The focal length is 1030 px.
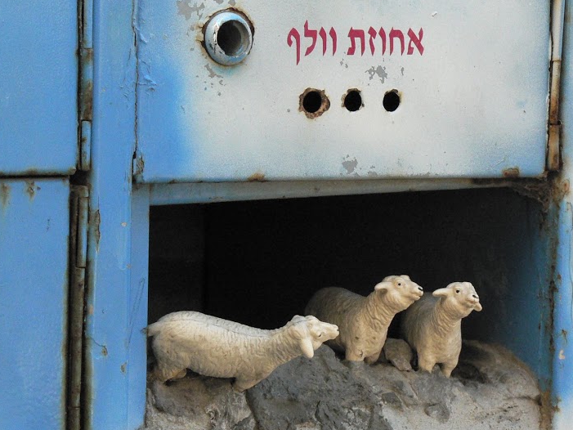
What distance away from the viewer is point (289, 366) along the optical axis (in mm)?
2363

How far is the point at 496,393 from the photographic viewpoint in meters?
2.39

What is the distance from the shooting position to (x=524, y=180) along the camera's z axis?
2.32m

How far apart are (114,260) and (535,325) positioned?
100 centimetres

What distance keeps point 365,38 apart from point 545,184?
21.6 inches

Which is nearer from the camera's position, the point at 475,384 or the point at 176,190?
the point at 176,190

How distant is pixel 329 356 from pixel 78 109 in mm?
844

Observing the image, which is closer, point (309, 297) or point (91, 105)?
point (91, 105)

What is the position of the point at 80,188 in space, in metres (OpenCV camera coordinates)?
(-0.40, -0.05, 1.99)

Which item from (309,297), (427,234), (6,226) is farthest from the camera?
(309,297)

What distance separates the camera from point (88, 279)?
2002 millimetres

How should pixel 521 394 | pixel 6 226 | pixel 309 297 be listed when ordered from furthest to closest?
pixel 309 297, pixel 521 394, pixel 6 226

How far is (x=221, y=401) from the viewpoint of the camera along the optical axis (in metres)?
2.21

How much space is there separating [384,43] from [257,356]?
70cm

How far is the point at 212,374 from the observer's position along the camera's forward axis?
2.17 meters

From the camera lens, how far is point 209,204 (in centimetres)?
374

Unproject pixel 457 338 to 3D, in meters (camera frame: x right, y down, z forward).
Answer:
(0.40, 0.29, 2.40)

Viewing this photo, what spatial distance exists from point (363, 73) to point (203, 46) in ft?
1.12

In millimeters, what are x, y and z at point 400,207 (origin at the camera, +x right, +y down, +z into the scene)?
(323, -22, 2913)

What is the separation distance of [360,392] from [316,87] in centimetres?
71

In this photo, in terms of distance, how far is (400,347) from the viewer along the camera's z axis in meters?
2.52

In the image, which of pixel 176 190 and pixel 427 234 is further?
pixel 427 234

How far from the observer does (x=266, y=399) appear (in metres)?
2.26
